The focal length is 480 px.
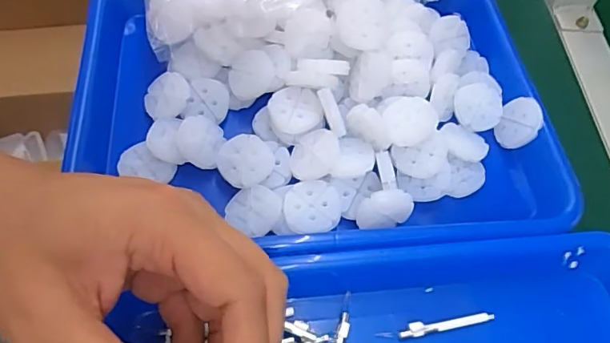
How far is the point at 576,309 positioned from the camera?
0.979ft

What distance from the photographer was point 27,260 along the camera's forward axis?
0.177 metres

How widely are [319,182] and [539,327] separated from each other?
0.532 ft

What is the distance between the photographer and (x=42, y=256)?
0.586 feet

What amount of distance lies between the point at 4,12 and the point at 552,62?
89.5cm

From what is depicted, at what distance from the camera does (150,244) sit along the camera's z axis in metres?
0.181

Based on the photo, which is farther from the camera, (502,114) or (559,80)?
(559,80)

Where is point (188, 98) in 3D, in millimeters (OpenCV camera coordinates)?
(-84, -53, 346)

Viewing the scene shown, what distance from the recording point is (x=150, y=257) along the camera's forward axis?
0.599 feet

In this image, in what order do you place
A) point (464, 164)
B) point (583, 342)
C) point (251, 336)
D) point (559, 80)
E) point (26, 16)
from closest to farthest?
point (251, 336), point (583, 342), point (464, 164), point (559, 80), point (26, 16)

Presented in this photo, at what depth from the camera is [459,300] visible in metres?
0.299

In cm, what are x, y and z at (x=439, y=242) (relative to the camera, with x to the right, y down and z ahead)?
(8.1, 4.3, 29.1)

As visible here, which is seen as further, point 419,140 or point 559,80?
point 559,80

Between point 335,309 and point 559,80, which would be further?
point 559,80

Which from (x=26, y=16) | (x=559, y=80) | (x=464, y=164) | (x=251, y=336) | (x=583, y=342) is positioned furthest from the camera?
(x=26, y=16)

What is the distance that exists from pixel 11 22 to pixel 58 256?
2.918 feet

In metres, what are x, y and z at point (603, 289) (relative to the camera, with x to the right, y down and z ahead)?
(0.186, 0.073, 0.299)

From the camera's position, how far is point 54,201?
0.614 feet

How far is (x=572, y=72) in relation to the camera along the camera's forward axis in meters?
0.456

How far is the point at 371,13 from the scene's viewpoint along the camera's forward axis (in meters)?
0.333

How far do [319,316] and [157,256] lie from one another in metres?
0.140

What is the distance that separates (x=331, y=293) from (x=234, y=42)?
0.631 feet

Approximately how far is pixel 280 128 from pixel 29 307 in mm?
198
